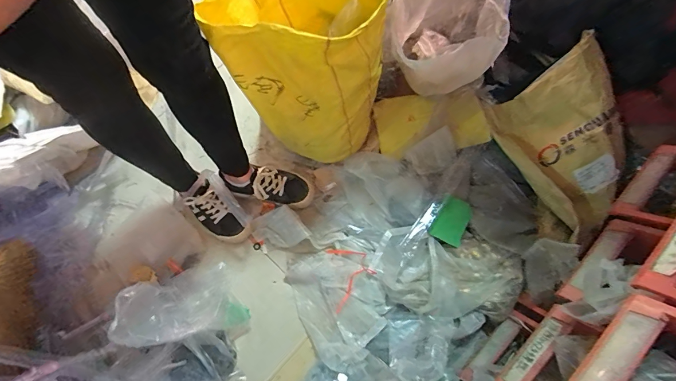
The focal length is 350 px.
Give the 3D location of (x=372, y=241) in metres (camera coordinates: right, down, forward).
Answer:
(0.092, 0.137, 0.926)

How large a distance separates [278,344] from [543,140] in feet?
2.89

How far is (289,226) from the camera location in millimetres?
925

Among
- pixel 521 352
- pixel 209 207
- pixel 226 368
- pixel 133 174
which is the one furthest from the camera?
pixel 133 174

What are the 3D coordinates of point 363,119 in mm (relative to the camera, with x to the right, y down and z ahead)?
(67, -187, 909)

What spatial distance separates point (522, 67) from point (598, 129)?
0.28m

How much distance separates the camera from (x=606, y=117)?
82.7 cm

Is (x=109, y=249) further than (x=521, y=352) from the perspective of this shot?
Yes

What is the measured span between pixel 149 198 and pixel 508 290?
1001mm

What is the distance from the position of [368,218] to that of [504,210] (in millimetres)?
371

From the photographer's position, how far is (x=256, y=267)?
3.129 feet

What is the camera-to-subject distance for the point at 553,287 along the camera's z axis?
2.607 feet

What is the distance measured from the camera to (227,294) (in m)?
0.90

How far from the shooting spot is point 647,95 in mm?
969

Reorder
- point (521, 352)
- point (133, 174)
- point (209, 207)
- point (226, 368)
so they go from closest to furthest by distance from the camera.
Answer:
1. point (521, 352)
2. point (226, 368)
3. point (209, 207)
4. point (133, 174)

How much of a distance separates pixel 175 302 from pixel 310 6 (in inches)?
31.01

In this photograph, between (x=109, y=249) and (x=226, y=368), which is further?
(x=109, y=249)

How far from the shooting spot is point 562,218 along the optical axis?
0.86 meters

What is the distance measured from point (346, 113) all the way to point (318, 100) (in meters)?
0.08

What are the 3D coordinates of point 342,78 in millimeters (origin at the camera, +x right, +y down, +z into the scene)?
(11, -241, 753)

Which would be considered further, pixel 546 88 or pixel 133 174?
pixel 133 174

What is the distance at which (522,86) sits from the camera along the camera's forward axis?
0.96 meters

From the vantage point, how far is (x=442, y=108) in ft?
3.25
